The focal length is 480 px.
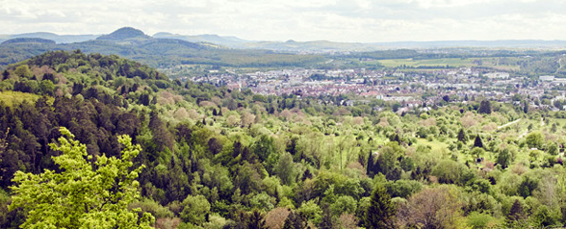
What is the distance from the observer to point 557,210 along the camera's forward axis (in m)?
60.2

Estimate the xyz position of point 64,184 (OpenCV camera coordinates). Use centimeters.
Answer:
(-590, 200, 1429)

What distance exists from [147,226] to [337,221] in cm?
4490

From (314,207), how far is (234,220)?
12086 mm

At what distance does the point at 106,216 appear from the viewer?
14150 mm

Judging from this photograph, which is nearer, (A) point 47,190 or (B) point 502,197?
(A) point 47,190

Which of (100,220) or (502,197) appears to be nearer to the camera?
(100,220)

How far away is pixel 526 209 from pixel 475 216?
7.24 metres

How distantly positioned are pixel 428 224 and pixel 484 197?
18.1m

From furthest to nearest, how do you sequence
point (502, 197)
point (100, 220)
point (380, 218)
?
point (502, 197) > point (380, 218) > point (100, 220)

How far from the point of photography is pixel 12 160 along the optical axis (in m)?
83.4

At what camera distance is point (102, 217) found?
45.8ft

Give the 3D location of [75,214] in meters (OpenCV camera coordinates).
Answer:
(-5.59, 2.81, 14.08)

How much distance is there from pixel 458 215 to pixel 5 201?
65.3m

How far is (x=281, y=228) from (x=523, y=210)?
3263cm

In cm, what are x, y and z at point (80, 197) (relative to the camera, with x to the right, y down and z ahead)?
(-554, 239, 1433)

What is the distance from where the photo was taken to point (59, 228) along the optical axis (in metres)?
13.7

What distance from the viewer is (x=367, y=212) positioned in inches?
2366

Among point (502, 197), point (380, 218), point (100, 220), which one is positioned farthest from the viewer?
point (502, 197)

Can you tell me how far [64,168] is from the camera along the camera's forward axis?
14919 millimetres

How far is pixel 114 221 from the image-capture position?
14119 mm

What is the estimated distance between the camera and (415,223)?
56.8 m
